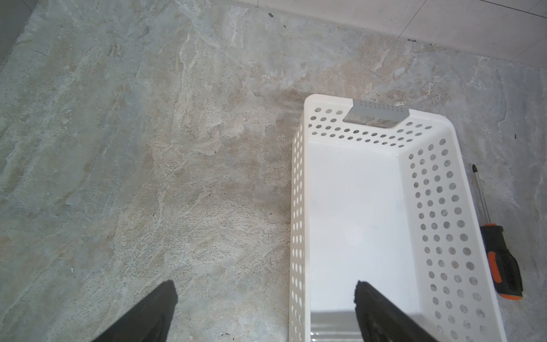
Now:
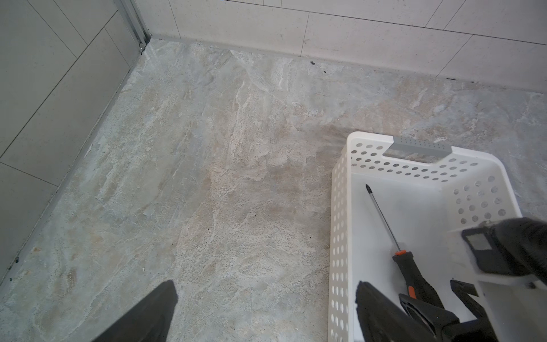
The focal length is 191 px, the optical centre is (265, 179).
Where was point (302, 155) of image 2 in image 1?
[261, 124]
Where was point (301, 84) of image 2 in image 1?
[259, 40]
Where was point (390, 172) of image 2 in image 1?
[350, 139]
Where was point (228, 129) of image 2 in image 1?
[171, 94]
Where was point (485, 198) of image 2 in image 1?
[435, 161]
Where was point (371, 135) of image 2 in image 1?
[330, 98]
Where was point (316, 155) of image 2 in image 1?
[276, 124]
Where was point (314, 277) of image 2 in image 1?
[275, 254]
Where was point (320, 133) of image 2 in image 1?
[281, 99]
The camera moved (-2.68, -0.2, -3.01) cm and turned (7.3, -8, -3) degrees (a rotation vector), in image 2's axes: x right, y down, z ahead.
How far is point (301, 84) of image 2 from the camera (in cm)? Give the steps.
Match in image 1: (259, 40)
Lens distortion: small, but non-square pixels can throw off triangulation
Depth by eye ≈ 40.8 cm
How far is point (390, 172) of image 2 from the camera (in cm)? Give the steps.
Match in image 1: (350, 139)
Lens distortion: small
Without the rotation = (350, 139) rotated by (-7.3, 8, 3) degrees = (384, 167)
Parallax in x = 384 - 390 = -6 px, too small to triangulate
Depth by eye ≈ 31.4 cm
